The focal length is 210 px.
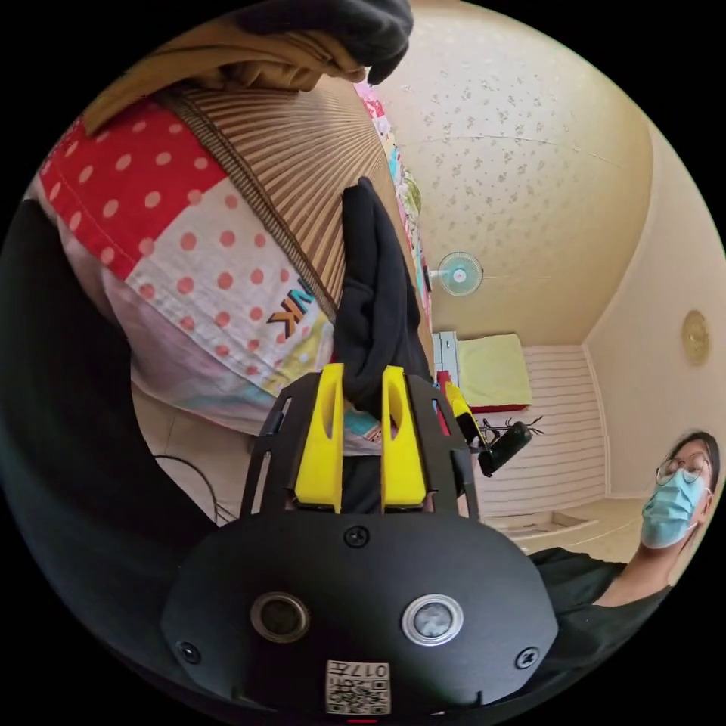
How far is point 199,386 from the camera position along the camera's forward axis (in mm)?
154

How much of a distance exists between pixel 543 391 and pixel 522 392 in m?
0.58

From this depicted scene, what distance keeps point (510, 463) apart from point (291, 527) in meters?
2.98

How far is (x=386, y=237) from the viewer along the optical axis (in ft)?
0.68

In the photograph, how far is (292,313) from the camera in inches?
5.92

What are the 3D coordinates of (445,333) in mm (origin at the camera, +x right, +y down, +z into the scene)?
(1024, -470, 2645)

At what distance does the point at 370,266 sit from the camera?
20.7 cm

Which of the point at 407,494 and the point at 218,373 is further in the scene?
the point at 218,373

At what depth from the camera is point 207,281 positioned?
9.3 cm

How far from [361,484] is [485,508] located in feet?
8.40

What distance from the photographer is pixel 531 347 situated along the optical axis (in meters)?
2.64

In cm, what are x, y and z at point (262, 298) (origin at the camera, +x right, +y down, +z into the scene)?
(-6.8, -4.7, 12.6)

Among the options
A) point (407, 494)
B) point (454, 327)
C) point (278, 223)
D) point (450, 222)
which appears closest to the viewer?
point (407, 494)

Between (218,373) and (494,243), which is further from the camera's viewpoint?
(494,243)

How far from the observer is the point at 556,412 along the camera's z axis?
7.128 ft

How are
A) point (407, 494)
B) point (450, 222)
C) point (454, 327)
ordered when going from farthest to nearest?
point (454, 327) → point (450, 222) → point (407, 494)

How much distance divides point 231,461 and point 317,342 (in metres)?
0.76

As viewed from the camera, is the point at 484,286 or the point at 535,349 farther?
the point at 535,349

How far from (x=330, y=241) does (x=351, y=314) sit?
3.11 inches

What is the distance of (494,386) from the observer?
2.31m

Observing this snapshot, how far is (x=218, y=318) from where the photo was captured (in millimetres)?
109

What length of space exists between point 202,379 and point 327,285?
5.24 inches

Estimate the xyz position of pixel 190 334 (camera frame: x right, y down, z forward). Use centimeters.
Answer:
(-10.6, -2.1, 10.3)
